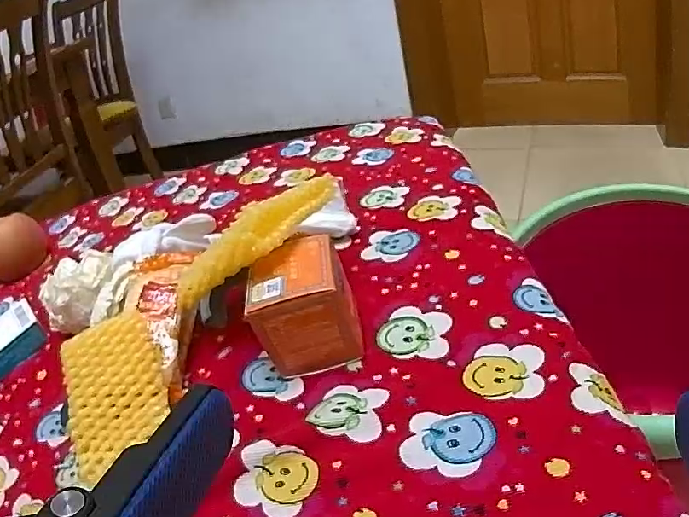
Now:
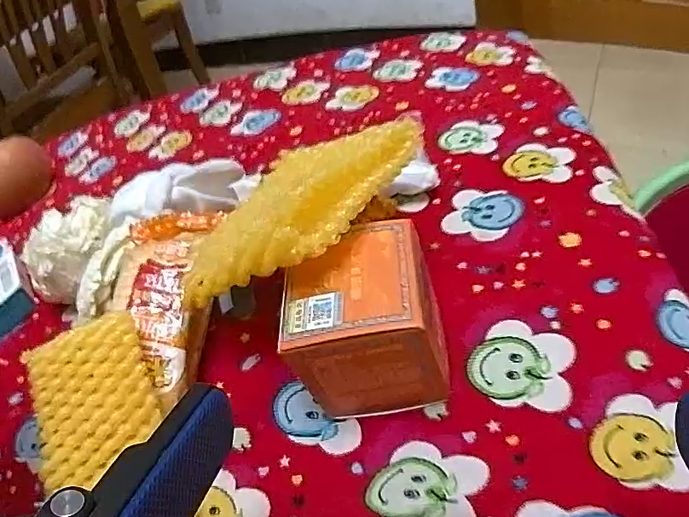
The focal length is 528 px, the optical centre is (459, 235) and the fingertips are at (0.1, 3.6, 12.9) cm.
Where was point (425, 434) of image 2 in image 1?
[347, 381]
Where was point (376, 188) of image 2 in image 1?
[305, 216]
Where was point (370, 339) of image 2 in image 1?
[302, 301]
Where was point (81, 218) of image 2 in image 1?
[89, 265]
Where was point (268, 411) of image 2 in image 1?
[238, 381]
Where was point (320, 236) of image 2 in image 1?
[269, 239]
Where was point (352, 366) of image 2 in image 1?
[293, 327]
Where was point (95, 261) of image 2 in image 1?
[106, 288]
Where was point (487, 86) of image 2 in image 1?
[399, 159]
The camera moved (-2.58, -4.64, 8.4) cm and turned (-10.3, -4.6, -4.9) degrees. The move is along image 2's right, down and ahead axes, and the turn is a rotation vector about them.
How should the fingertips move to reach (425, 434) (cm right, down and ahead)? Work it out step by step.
In image 1: (347, 381)
Lens distortion: small
Without the rotation = (347, 381) rotated by (10.3, 4.6, 4.9) degrees = (386, 274)
Shift in y = 274 - 434 = -160 px
Pixels from centre = 274 - 235 = 39 px
Depth = (focal length · move down - pixels from centre · move ahead) / shift = (528 · (-4.64) - 39 · 8.4) / (-160) = (-2449.92 - 327.6) / (-160) = -2777.52 / (-160) = 17.4 cm
Right of the camera ≈ -1.2 cm
Down from the camera ≈ 6.9 cm
From the fingertips = (right, down, depth) - fingertips = (-1.2, 6.9, 17.4) - (0.1, 3.6, 12.9) = (-1.3, 3.3, 4.5) cm
Between the fingers? no
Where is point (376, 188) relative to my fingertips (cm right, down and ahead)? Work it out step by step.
In image 1: (305, 216)
Lens distortion: small
Without the rotation = (305, 216) rotated by (10.3, 4.6, 4.9) degrees = (353, 109)
Shift in y = 109 - 188 = -79 px
Pixels from centre = 109 - 235 = -126 px
Depth = (focal length · move down - pixels from centre · move ahead) / shift = (528 · (-4.64) - (-126) · 8.4) / (-79) = (-2449.92 - (-1058.4)) / (-79) = -1391.52 / (-79) = 17.6 cm
Right of the camera = (x - centre x) · depth / focal length = (376 - 459) · 17.6 / 528 = -2.8 cm
Down from the camera = (y - centre y) · depth / focal length = (188 - 235) · 17.6 / 528 = -1.6 cm
From the fingertips = (right, down, depth) - fingertips = (-2.8, -1.6, 17.6) - (0.1, 3.6, 12.9) = (-2.9, -5.2, 4.7) cm
Between the fingers? no
